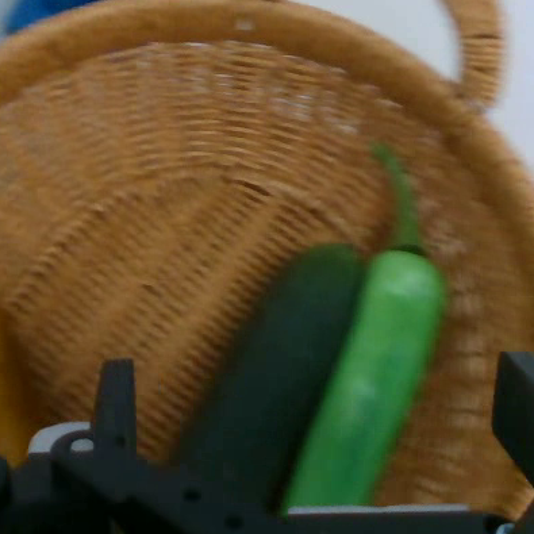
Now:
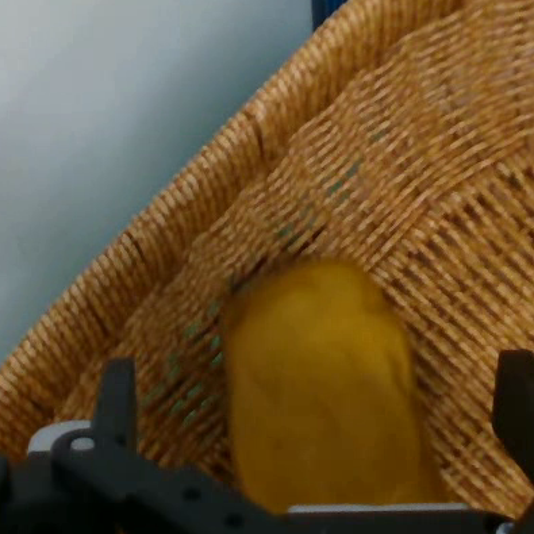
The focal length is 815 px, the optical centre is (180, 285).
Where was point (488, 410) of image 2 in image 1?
[89, 371]
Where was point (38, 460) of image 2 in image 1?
on the gripper
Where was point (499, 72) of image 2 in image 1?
[74, 136]
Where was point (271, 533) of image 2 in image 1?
on the gripper
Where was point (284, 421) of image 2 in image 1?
out of view
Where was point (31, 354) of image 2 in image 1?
out of view
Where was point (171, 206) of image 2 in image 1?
out of view
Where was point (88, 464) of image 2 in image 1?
on the gripper
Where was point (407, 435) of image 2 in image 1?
out of view
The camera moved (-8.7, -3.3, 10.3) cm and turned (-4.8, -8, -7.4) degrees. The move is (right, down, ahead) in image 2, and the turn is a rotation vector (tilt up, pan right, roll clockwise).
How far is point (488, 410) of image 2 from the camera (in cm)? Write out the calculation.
Same point in image 1: (89, 371)
Lens distortion: small
Corrected for the turn = (89, 371) rotated by (4.8, 8, 7.4) degrees = (197, 297)
Parallax in x = 197 - 488 = -291 px
Pixels from centre = 197 - 180 = 17 px
Depth = (focal length * move right - pixels from centre * move ahead) / parallax = (815 * (-8.7) - 17 * 10.3) / (-291) = (-7090.5 - 175.1) / (-291) = -7265.6 / (-291) = 25.0 cm
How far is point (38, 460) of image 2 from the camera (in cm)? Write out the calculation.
Same point in image 1: it moves with the camera, so can't triangulate
Depth by eye ≈ 14.1 cm
